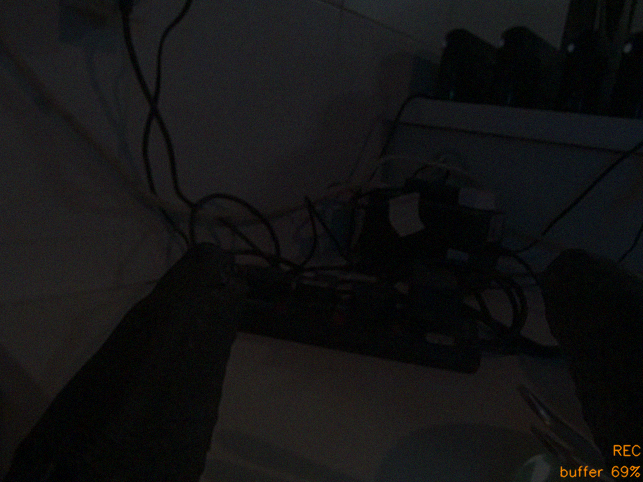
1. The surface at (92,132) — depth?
17.3 inches.
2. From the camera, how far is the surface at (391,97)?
29.1 inches.
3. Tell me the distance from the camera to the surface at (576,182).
22.8 inches.
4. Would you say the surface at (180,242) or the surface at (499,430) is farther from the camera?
The surface at (180,242).
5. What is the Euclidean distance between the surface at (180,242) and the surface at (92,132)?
5.4 inches.
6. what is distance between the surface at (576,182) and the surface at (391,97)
11.5 inches.
